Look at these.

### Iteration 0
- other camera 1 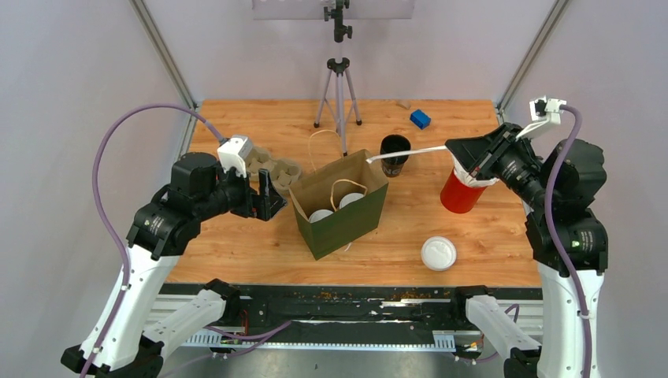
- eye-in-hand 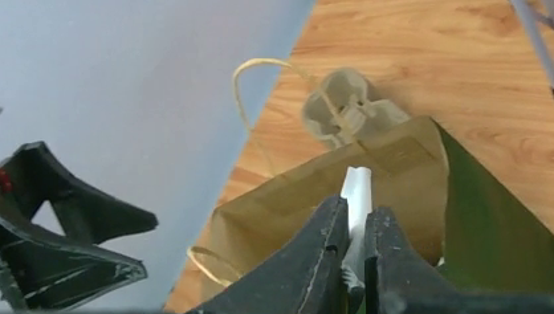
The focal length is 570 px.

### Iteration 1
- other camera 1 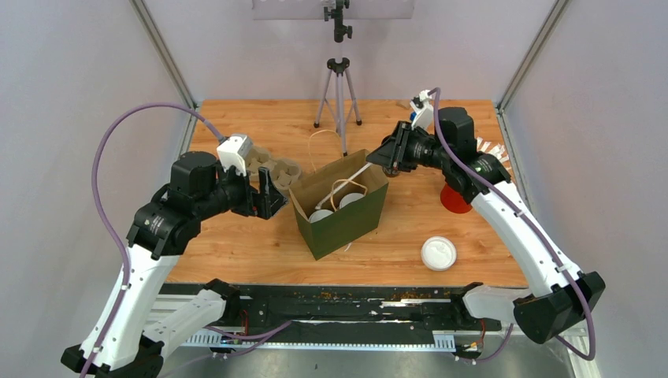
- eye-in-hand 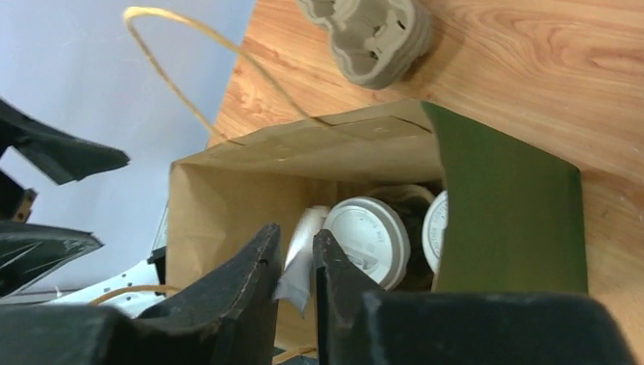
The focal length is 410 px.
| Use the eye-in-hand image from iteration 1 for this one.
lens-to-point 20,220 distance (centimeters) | 32.8 |
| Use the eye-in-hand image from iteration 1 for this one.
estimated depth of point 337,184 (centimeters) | 42.7 |
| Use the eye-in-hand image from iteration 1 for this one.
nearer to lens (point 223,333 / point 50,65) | point 223,333 |
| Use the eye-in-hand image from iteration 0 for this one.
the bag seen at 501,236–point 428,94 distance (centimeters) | 38.1 |
